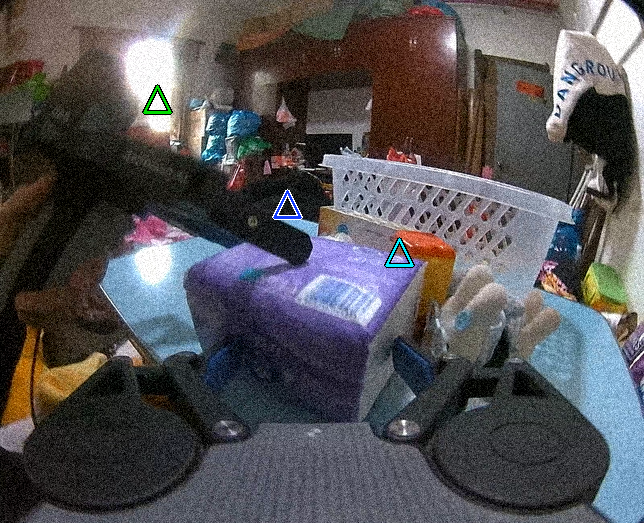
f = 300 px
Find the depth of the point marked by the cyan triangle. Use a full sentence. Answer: The scene depth at the point marked by the cyan triangle is 0.22 m.
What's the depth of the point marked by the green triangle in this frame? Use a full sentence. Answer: The distance from the camera to the point marked by the green triangle is 2.63 m.
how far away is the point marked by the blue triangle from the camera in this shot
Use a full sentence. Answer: From where the picture was taken, the point marked by the blue triangle is about 1.39 m away.
